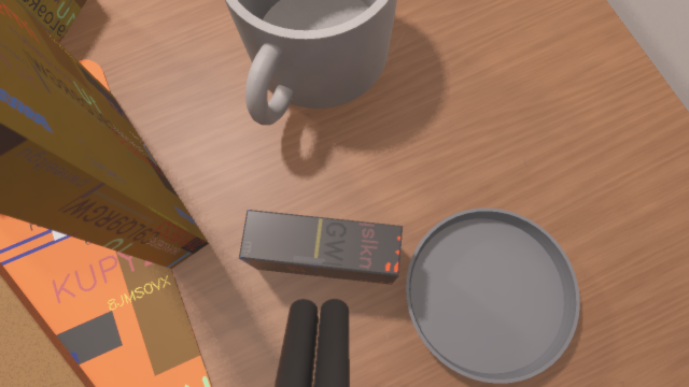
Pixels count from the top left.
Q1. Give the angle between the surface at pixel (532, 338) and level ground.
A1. 0°

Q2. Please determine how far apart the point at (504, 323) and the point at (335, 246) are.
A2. 9.5 centimeters

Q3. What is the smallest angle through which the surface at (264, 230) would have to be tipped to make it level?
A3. 0°

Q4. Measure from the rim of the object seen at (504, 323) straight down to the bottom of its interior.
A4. 1.0 centimeters

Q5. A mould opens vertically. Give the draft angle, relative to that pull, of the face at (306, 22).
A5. 90°

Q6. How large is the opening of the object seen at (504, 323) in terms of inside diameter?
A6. 7.8 centimeters

